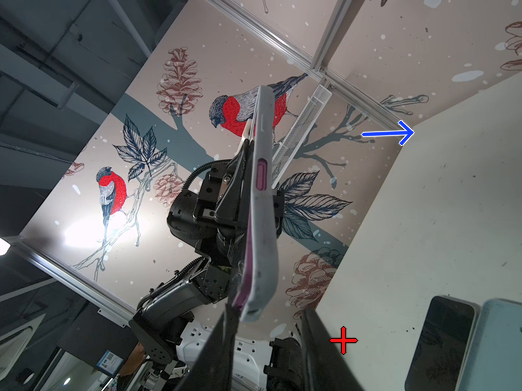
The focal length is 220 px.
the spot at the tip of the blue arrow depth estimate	757 millimetres
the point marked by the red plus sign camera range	513 millimetres
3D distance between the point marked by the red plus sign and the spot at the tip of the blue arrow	674 millimetres
